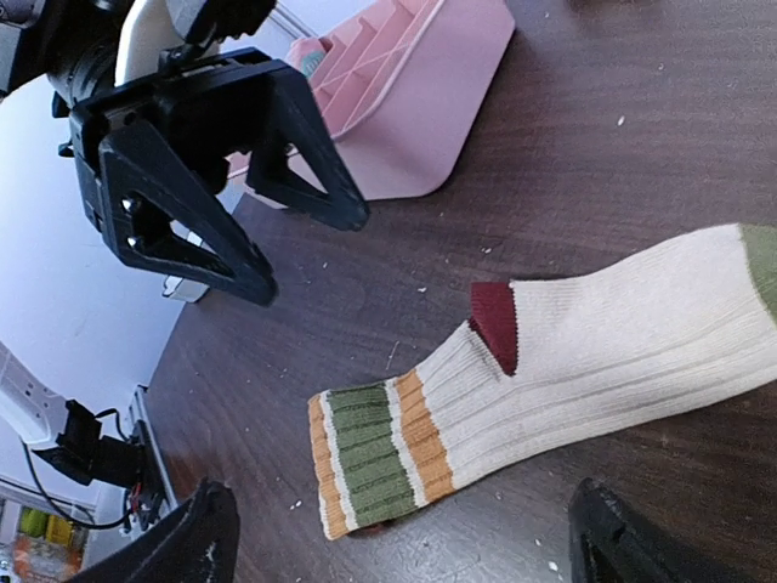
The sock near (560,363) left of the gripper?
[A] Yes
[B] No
[B] No
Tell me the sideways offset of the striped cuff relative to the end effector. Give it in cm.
left: 1.0cm
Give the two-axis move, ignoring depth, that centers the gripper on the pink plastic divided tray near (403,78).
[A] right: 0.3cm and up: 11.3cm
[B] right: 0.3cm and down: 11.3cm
[A] right: 0.3cm and up: 11.3cm
